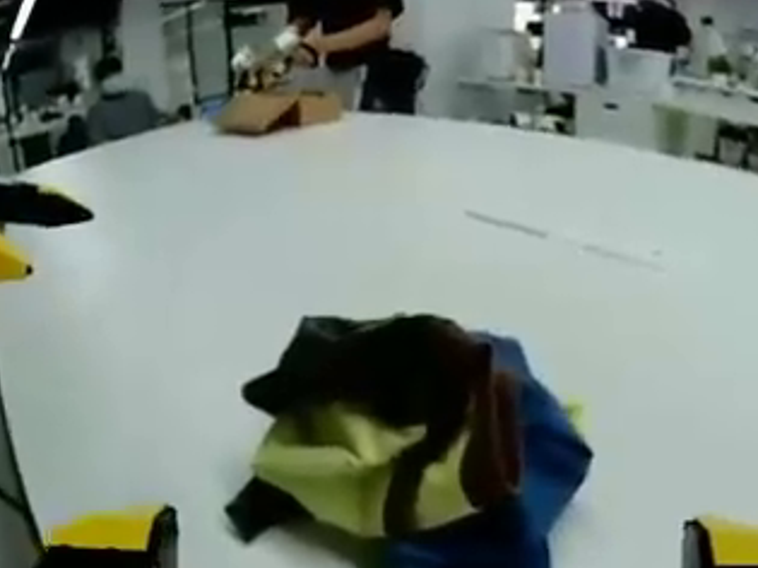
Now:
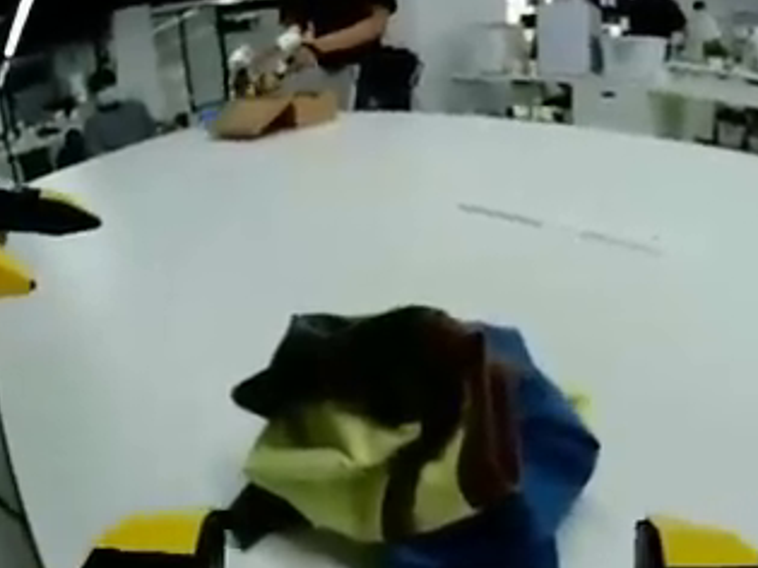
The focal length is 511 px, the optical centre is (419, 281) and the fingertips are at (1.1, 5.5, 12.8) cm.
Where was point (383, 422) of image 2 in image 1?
[389, 423]
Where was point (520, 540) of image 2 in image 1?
[516, 540]
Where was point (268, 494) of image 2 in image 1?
[273, 488]
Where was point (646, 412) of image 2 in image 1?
[638, 423]
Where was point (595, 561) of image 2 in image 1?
[585, 562]
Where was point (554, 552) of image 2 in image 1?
[546, 552]
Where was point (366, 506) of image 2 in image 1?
[370, 503]
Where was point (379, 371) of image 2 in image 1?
[389, 376]
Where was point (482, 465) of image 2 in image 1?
[486, 467]
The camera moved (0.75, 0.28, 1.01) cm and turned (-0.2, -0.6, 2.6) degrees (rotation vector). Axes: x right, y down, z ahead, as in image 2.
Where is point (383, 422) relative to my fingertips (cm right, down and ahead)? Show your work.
Same point in image 1: (389, 423)
Lens distortion: small
Without the rotation = (389, 423) rotated by (0.2, 0.6, -2.6) degrees = (401, 422)
Parallax in x = 401 - 383 = 18 px
Pixels from centre = 401 - 419 = -18 px
Depth = (focal length * move right - pixels from centre * move ahead) / parallax = (511 * 0.75 - (-18) * 1.01) / 18 = (383.25 - (-18.18)) / 18 = 401.43 / 18 = 22.3 cm
Right of the camera = (x - centre x) * depth / focal length = (383 - 419) * 22.3 / 511 = -1.6 cm
Down from the camera = (y - centre y) * depth / focal length = (422 - 281) * 22.3 / 511 = 6.2 cm
Offset = (right, down, depth) - fingertips = (-1.6, 6.2, 22.3) - (1.1, 5.5, 12.8) = (-2.7, 0.7, 9.5) cm
Between the fingers? no
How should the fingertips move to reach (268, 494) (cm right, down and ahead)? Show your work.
Same point in image 1: (273, 488)
Lens distortion: too large to triangulate
Estimated depth ≈ 24.4 cm
Right of the camera ≈ -8.0 cm
Down from the camera ≈ 11.2 cm
Offset = (right, down, depth) - fingertips = (-8.0, 11.2, 24.4) - (1.1, 5.5, 12.8) = (-9.1, 5.7, 11.6) cm
Between the fingers? no
